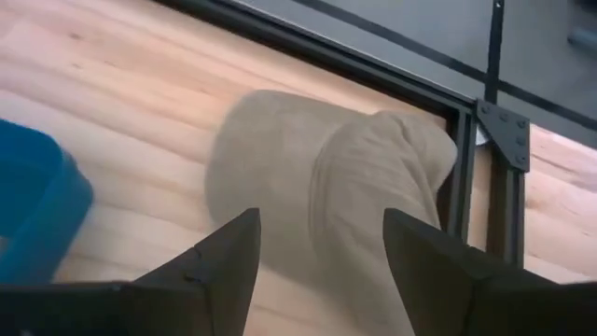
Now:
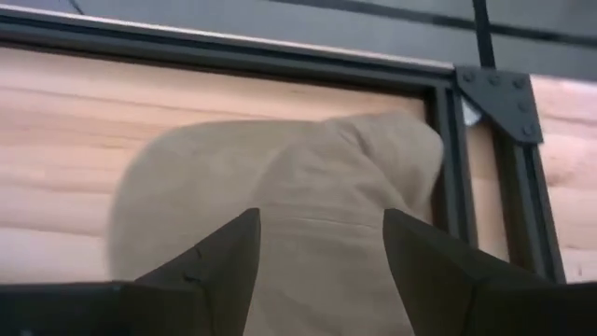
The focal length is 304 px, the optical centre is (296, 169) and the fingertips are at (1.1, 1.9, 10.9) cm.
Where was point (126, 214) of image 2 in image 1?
[221, 148]
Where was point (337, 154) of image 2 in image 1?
[388, 134]
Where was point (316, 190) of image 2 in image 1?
[372, 154]
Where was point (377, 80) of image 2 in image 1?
[417, 95]
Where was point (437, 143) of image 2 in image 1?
[453, 150]
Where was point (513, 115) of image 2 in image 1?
[512, 146]
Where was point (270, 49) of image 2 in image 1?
[340, 48]
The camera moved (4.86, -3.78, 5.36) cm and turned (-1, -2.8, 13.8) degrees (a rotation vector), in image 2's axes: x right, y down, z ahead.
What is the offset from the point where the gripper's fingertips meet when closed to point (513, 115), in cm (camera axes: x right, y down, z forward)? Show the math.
Same point in image 1: (512, 146)
Lens distortion: small
With the camera's turn undone = (512, 146) rotated by (1, 2.8, -13.8) degrees = (523, 85)
Disparity in y = 85 - 115 = -30 px
Pixels from centre = 85 - 169 = -84 px
Depth = (focal length * move down - pixels from centre * move ahead) / disparity = (304 * (-3.78) - (-84) * 5.36) / (-30) = (-1149.12 - (-450.24)) / (-30) = -698.88 / (-30) = 23.3 cm
Right of the camera ≈ 16.9 cm
Down from the camera ≈ -4.2 cm
Offset = (right, down, depth) - fingertips = (16.9, -4.2, 23.3) - (1.1, 1.9, 10.9) = (15.8, -6.1, 12.4) cm
Between the fingers? no
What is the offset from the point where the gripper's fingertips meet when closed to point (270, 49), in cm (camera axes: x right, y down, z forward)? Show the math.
Same point in image 1: (340, 48)
Lens distortion: small
With the camera's turn undone = (340, 48) rotated by (1, 2.8, -13.8) degrees = (324, 32)
Disparity in x = 324 - 270 = 54 px
Pixels from centre = 324 - 296 = 28 px
Depth = (focal length * move right - pixels from centre * move ahead) / disparity = (304 * 4.86 - 28 * 5.36) / 54 = (1477.44 - 150.08) / 54 = 1327.36 / 54 = 24.6 cm
Right of the camera = (x - centre x) * depth / focal length = (270 - 296) * 24.6 / 304 = -2.1 cm
Down from the camera = (y - centre y) * depth / focal length = (49 - 169) * 24.6 / 304 = -9.7 cm
Offset = (right, down, depth) - fingertips = (-2.1, -9.7, 24.6) - (1.1, 1.9, 10.9) = (-3.2, -11.6, 13.7) cm
Between the fingers? no
